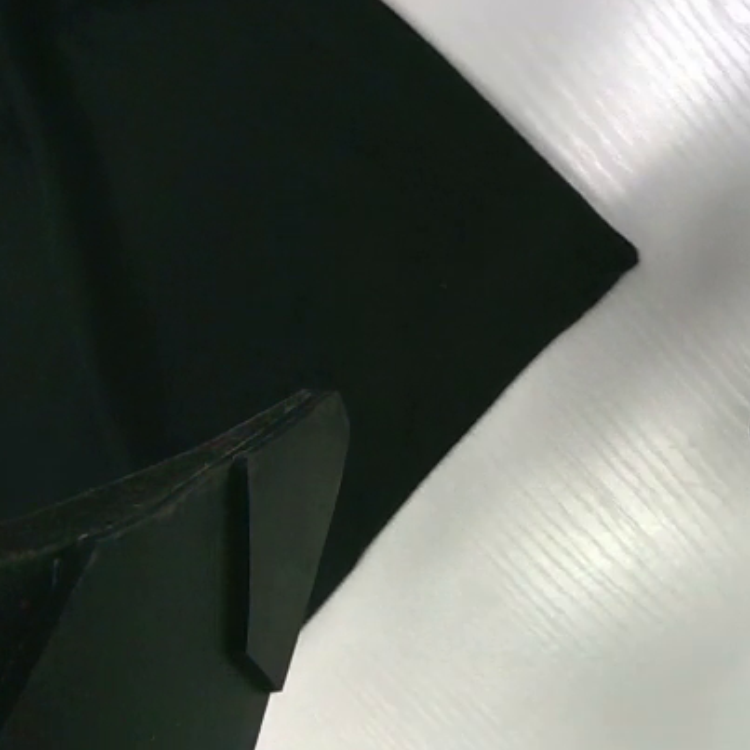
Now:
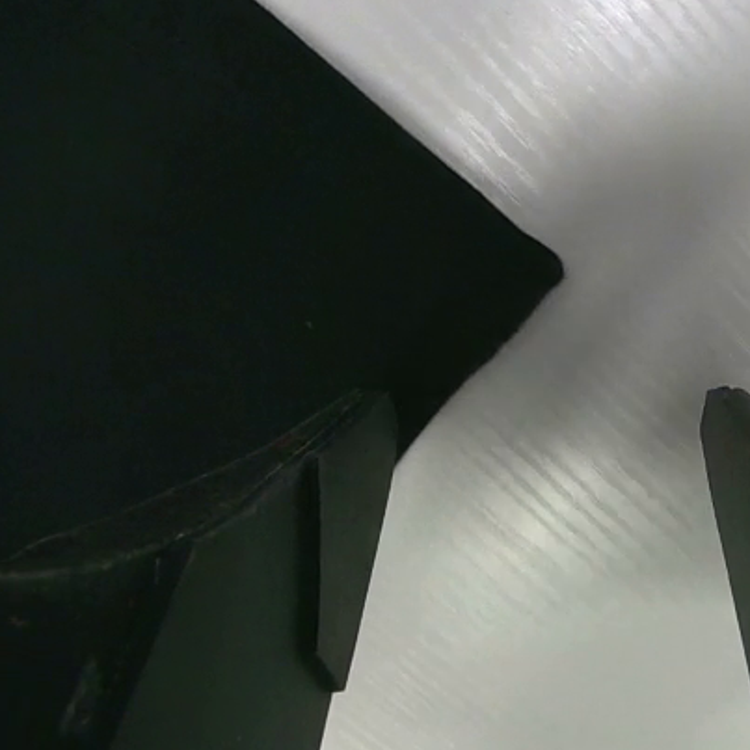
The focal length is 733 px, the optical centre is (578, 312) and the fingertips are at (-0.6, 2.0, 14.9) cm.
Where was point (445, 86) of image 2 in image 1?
[564, 116]
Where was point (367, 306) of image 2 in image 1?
[488, 273]
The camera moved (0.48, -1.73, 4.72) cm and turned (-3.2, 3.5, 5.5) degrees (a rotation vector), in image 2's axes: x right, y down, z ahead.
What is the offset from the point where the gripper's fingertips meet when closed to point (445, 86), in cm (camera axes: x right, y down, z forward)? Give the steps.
Same point in image 1: (564, 116)
Lens distortion: small
Corrected for the turn = (564, 116) rotated by (3.2, -3.5, -5.5) degrees = (497, 75)
Parallax in x = 497 − 445 = 52 px
Pixels from centre = 497 − 578 = -81 px
Depth = (focal length × move right − pixels from centre × move ahead) / parallax = (733 × 0.48 − (-81) × 4.72) / 52 = (351.84 − (-382.32)) / 52 = 734.16 / 52 = 14.1 cm
Right of the camera = (x − centre x) × depth / focal length = (445 − 578) × 14.1 / 733 = -2.6 cm
Down from the camera = (y − centre y) × depth / focal length = (86 − 312) × 14.1 / 733 = -4.3 cm
From the fingertips = (right, down, depth) − fingertips = (-2.6, -4.3, 14.1) − (-0.6, 2.0, 14.9) = (-2.0, -6.3, -0.8) cm
Would the fingertips close on that exact spot? no
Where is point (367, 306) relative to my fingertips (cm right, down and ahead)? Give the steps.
Same point in image 1: (488, 273)
Lens distortion: small
Corrected for the turn = (488, 273) rotated by (3.2, -3.5, -5.5) degrees = (436, 242)
Parallax in x = 436 − 367 = 69 px
Pixels from centre = 436 − 578 = -142 px
Depth = (focal length × move right − pixels from centre × move ahead) / parallax = (733 × 0.48 − (-142) × 4.72) / 69 = (351.84 − (-670.24)) / 69 = 1022.08 / 69 = 14.8 cm
Right of the camera = (x − centre x) × depth / focal length = (367 − 578) × 14.8 / 733 = -4.3 cm
Down from the camera = (y − centre y) × depth / focal length = (306 − 312) × 14.8 / 733 = -0.1 cm
From the fingertips = (right, down, depth) − fingertips = (-4.3, -0.1, 14.8) − (-0.6, 2.0, 14.9) = (-3.7, -2.1, -0.1) cm
Would the fingertips close on that exact spot? no
